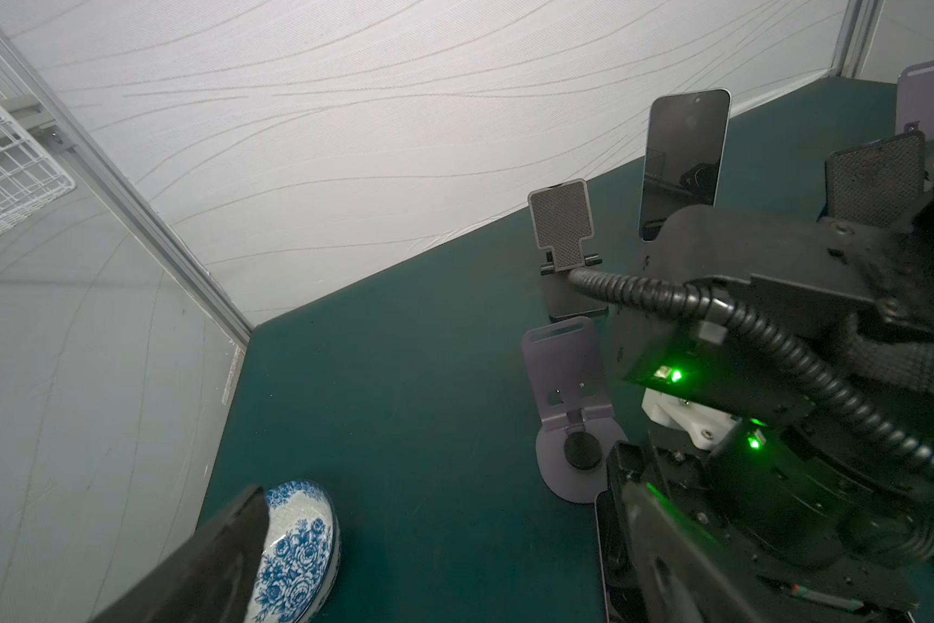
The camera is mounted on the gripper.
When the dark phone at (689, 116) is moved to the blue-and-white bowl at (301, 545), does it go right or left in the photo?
Left.
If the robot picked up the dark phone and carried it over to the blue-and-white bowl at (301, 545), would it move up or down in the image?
Down.
